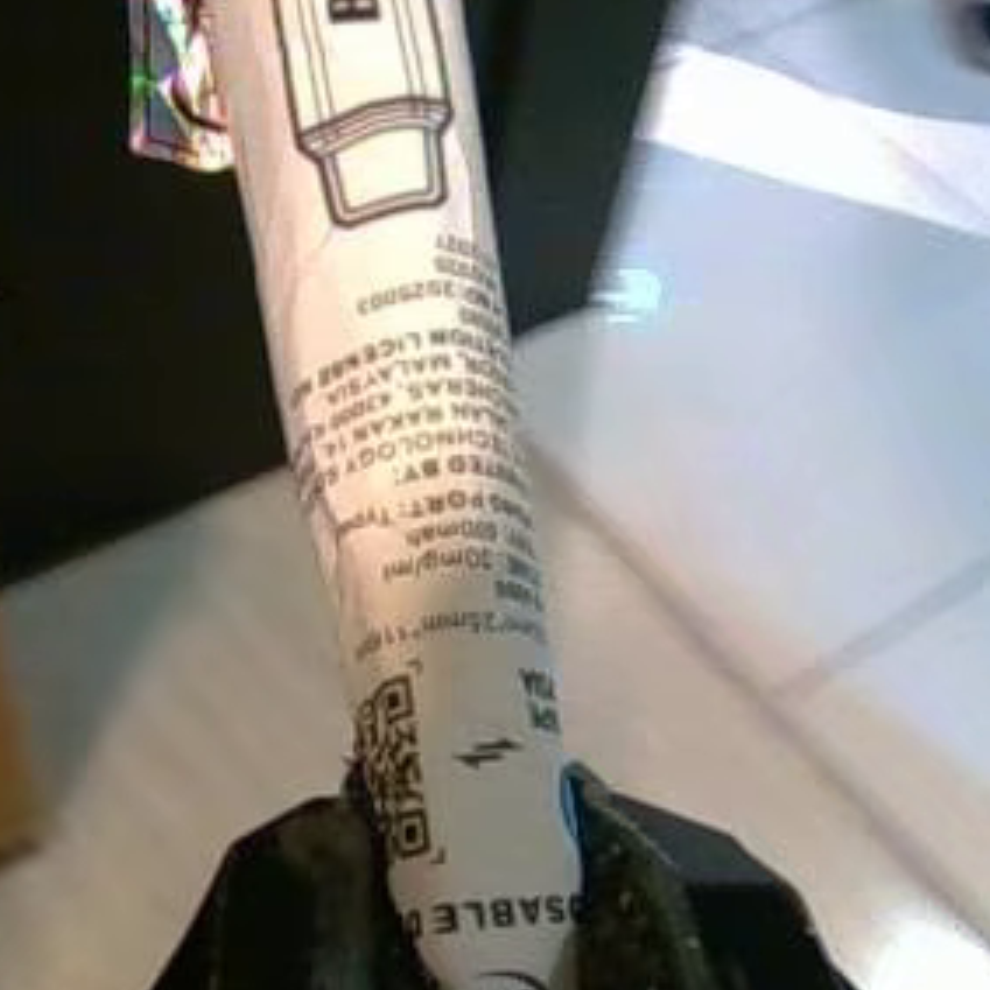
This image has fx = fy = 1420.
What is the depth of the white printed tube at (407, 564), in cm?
10.0
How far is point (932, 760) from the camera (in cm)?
91.9
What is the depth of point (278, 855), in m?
0.084
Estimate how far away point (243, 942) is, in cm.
7.5
